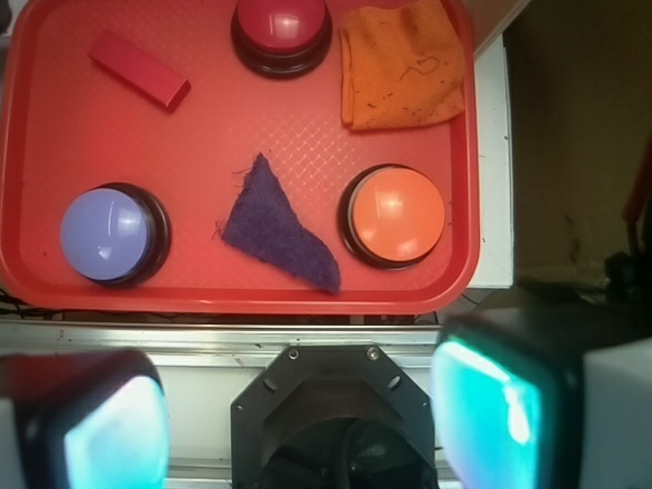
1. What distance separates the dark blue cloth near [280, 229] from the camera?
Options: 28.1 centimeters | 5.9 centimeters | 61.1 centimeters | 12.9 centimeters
28.1 centimeters
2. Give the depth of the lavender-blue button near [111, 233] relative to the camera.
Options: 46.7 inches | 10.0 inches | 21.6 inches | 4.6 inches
10.0 inches
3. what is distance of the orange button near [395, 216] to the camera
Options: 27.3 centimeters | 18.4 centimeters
27.3 centimeters
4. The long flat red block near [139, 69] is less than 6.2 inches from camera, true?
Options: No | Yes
No
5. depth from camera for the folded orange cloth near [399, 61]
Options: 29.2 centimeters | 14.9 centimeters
29.2 centimeters
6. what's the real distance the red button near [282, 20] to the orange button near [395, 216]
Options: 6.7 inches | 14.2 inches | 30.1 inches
6.7 inches
